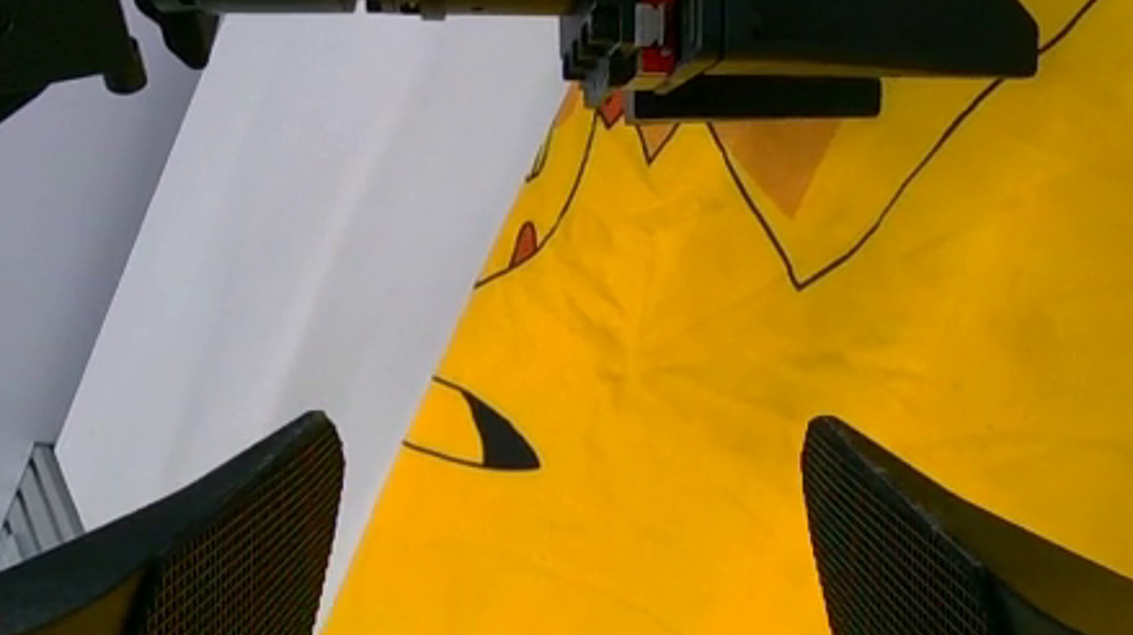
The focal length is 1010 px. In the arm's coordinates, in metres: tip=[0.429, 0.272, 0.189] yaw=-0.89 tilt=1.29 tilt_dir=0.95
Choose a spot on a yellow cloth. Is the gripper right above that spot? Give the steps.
Yellow cloth: pixel (1123, 316)
Going straight down, the gripper lands at: (993, 527)
Gap right in the image ≈ 0.040 m
Gap up in the image ≈ 0.048 m
Image right, in the arm's axes = (cos(yaw), sin(yaw)) = (cos(-0.89), sin(-0.89)) = (0.629, -0.777)
Image up, in the arm's axes = (-sin(yaw), cos(yaw)) = (0.777, 0.629)
Move = gap right · image right + gap up · image up = 0.040 · (0.629, -0.777) + 0.048 · (0.777, 0.629) = (0.062, -0.001) m
Target = tip + move = (0.429, 0.272) + (0.062, -0.001) = (0.491, 0.271) m
Length of the move = √(0.062² + (-0.001)²) = 0.062 m
Lined up (within 0.02 m)? 0.062 ≥ 0.02, so no
